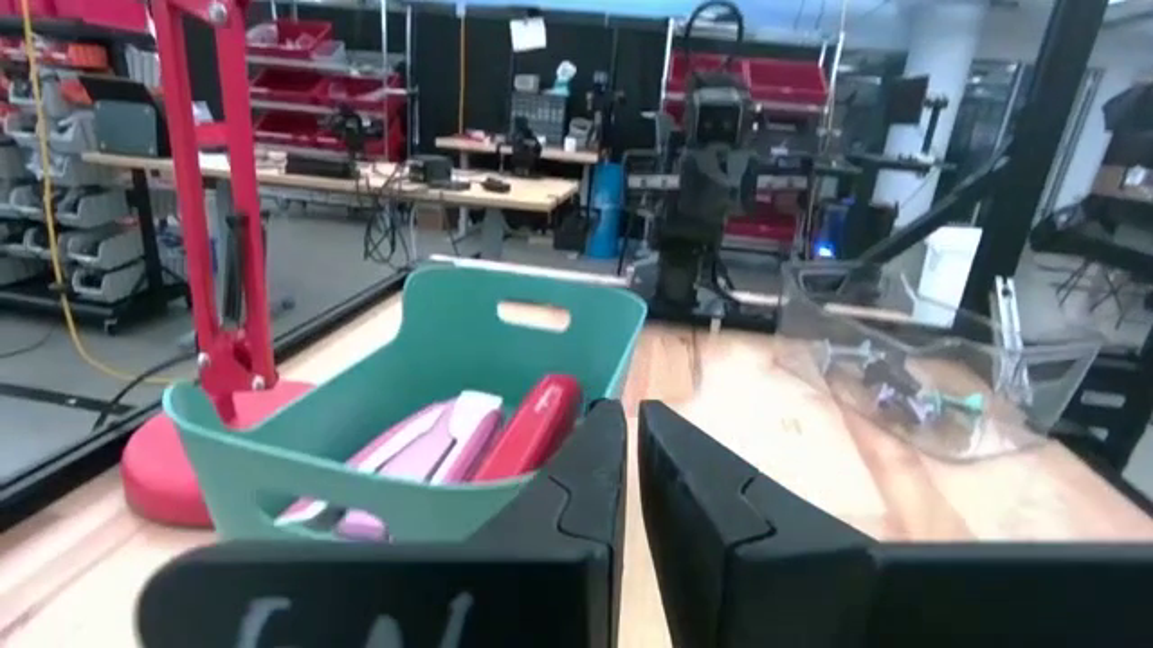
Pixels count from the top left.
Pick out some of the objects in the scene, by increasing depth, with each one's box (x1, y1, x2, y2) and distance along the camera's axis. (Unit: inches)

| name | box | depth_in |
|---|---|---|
| wooden workbench | [0, 299, 1153, 648] | 11.6 |
| pink and white stapler | [277, 401, 450, 529] | 13.7 |
| red stapler | [470, 374, 582, 482] | 14.3 |
| pink and white stapler | [337, 391, 503, 540] | 14.4 |
| red stand | [123, 0, 308, 527] | 14.5 |
| teal plastic basket | [162, 266, 647, 542] | 18.1 |
| clear plastic bin | [776, 263, 1103, 461] | 21.9 |
| white container | [913, 227, 982, 328] | 27.7 |
| wooden workbench | [83, 151, 578, 212] | 86.5 |
| metal shelving rack | [0, 16, 187, 333] | 108.6 |
| black computer monitor | [885, 76, 930, 124] | 156.4 |
| red plastic bin | [748, 59, 829, 108] | 176.7 |
| wooden workbench | [434, 135, 600, 166] | 183.2 |

